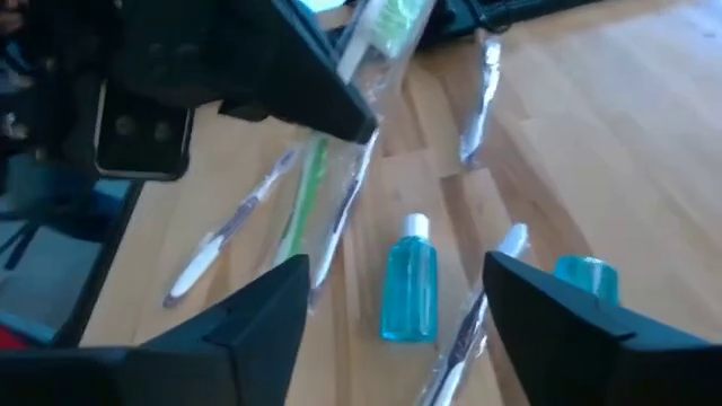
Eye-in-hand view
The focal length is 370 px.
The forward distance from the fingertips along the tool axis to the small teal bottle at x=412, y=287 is 112mm.
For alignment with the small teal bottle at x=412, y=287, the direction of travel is right.
